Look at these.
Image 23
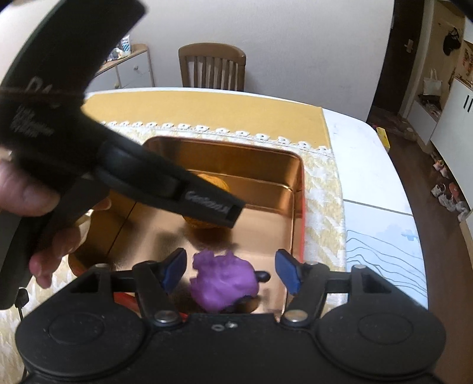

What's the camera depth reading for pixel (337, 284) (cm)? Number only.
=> 8.3
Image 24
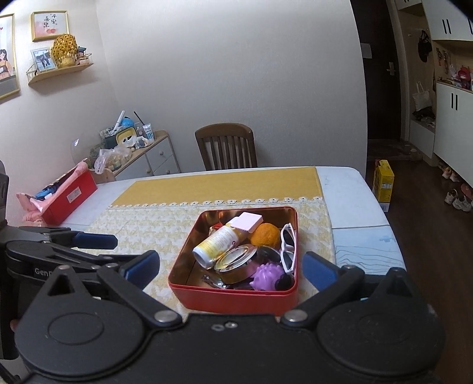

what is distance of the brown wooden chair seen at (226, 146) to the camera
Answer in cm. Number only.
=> 133.8
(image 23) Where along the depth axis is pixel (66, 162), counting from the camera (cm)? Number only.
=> 6.7
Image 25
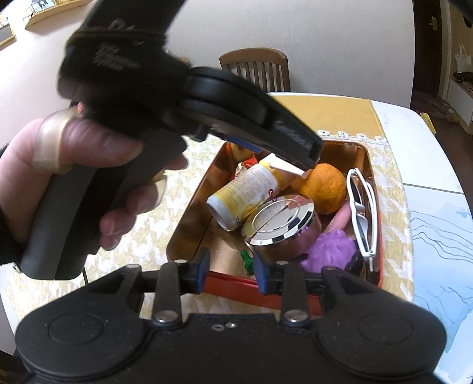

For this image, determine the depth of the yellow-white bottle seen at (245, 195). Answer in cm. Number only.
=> 23.1
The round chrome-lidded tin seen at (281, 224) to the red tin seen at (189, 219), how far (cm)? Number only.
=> 9.3
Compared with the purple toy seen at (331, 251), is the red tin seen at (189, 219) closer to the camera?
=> Nope
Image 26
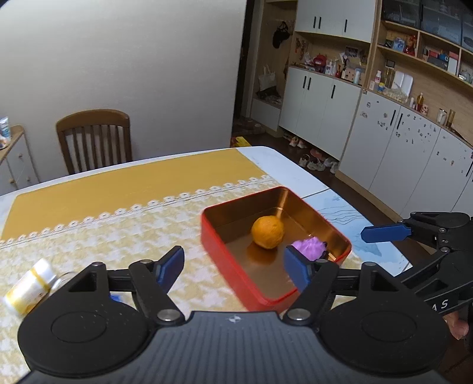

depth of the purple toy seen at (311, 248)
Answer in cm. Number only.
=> 31.9
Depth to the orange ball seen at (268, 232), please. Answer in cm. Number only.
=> 33.4
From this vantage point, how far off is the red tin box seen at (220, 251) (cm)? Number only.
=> 29.6
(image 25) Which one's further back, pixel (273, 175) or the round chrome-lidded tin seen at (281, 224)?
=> pixel (273, 175)
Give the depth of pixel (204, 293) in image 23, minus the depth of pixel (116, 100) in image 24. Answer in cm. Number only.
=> -118.1
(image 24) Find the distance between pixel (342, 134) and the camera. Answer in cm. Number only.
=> 116.5
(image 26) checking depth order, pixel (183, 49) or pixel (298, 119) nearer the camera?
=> pixel (183, 49)
